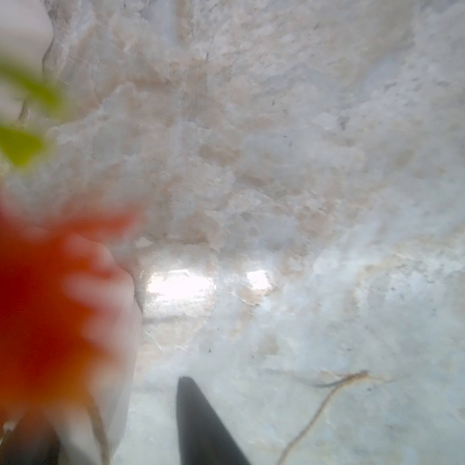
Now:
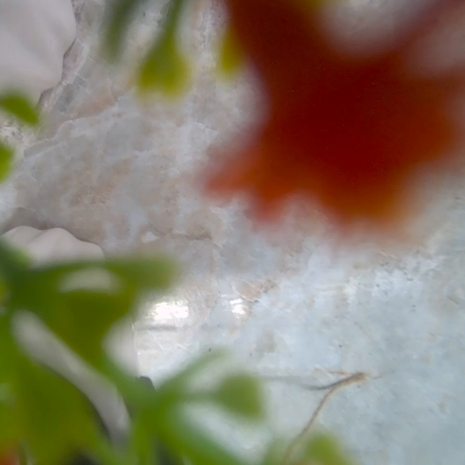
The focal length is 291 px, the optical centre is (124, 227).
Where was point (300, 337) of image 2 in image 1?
[305, 340]
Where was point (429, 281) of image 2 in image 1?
[454, 283]
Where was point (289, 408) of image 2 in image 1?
[293, 409]
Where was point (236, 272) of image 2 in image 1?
[235, 276]
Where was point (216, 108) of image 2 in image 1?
[208, 104]
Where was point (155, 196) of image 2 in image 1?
[146, 201]
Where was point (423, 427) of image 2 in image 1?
[441, 431]
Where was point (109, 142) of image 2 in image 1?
[96, 147]
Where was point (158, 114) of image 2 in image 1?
[146, 114]
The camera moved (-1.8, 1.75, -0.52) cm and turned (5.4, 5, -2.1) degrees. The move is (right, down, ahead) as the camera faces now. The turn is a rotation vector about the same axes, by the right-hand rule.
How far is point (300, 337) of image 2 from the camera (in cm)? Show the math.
Match in image 1: (305, 340)
Lens distortion: small, but non-square pixels can throw off triangulation
Depth: about 16.5 cm
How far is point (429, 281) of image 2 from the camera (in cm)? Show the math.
Match in image 1: (454, 283)
Lens distortion: small
Without the rotation = (454, 283) rotated by (-5.4, -5, 2.1) degrees = (405, 317)
Parallax in y = 317 - 281 = 36 px
Pixels from centre = 317 - 227 = 90 px
Depth = (focal length * move down - pixels from centre * move ahead) / parallax = (291 * 1.75 - 90 * (-0.52)) / 36 = (509.25 - (-46.8)) / 36 = 556.05 / 36 = 15.4 cm
